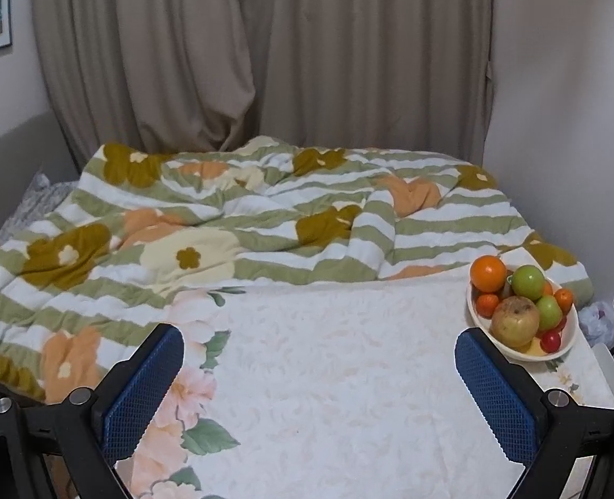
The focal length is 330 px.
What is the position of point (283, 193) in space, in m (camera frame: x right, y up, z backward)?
(-0.082, 0.191, -1.100)

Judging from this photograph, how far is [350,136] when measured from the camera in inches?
59.50

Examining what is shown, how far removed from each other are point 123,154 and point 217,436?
107.8cm

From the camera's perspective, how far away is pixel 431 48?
121.3 cm

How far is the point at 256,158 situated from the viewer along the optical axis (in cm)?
126.5

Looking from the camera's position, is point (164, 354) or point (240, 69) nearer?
point (164, 354)

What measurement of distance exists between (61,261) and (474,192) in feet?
4.641

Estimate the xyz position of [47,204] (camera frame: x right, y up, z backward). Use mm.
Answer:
(-1039, 164, -979)

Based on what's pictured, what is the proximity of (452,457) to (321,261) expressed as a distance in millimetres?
546

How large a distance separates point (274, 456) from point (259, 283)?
0.501 meters

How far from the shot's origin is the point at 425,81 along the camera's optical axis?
51.78 inches

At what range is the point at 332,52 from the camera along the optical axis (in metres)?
1.232

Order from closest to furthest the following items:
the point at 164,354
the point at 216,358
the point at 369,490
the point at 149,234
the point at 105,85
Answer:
the point at 164,354
the point at 369,490
the point at 216,358
the point at 149,234
the point at 105,85

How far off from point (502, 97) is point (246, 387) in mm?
1469

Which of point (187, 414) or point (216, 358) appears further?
point (216, 358)

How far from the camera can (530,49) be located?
0.848 meters

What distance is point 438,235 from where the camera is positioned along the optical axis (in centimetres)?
91.3

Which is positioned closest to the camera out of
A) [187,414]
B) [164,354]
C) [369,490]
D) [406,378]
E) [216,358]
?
[164,354]

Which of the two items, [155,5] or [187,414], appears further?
[155,5]

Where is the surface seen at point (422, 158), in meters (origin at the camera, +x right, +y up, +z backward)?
(0.506, 0.399, -1.324)

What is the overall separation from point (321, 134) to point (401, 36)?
61.1 cm

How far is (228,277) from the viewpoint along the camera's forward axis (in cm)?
80.7

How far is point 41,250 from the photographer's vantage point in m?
0.741
